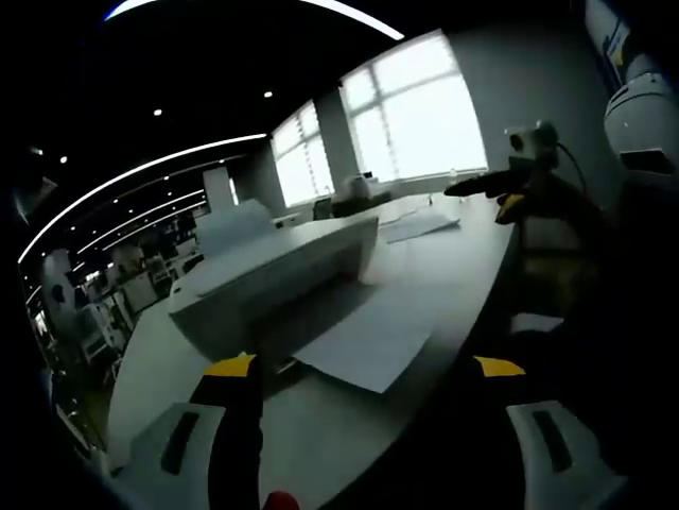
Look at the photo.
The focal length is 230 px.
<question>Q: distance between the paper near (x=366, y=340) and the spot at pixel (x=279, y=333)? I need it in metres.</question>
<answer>0.168 m</answer>
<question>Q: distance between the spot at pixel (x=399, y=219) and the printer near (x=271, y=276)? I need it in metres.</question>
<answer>0.897 m</answer>
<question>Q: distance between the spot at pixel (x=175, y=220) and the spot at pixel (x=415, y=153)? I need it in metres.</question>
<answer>5.744 m</answer>
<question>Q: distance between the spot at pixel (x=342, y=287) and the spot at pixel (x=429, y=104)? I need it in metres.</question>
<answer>2.527 m</answer>
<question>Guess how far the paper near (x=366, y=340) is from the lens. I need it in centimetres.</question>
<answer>26.2 cm</answer>
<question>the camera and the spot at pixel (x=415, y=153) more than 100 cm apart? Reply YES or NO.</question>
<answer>YES</answer>
